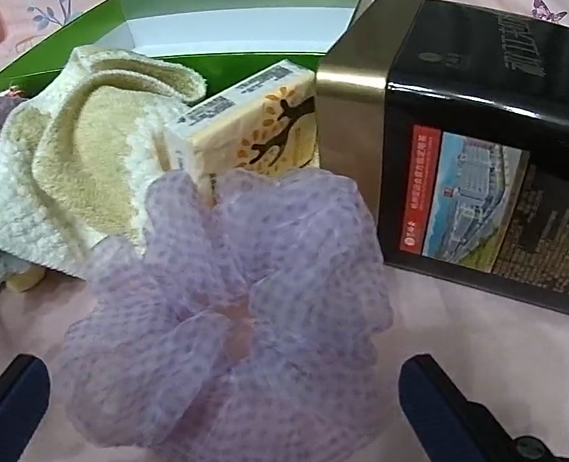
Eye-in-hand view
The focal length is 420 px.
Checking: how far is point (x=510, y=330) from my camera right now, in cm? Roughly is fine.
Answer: The depth at point (x=510, y=330) is 16 centimetres.
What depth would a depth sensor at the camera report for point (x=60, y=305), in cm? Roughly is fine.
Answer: From where the picture was taken, point (x=60, y=305) is about 18 centimetres away.
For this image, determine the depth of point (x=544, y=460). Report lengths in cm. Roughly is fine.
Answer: Seen from the camera, point (x=544, y=460) lies at a depth of 6 centimetres.
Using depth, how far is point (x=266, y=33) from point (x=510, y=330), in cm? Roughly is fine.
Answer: Point (x=266, y=33) and point (x=510, y=330) sit about 34 centimetres from each other.
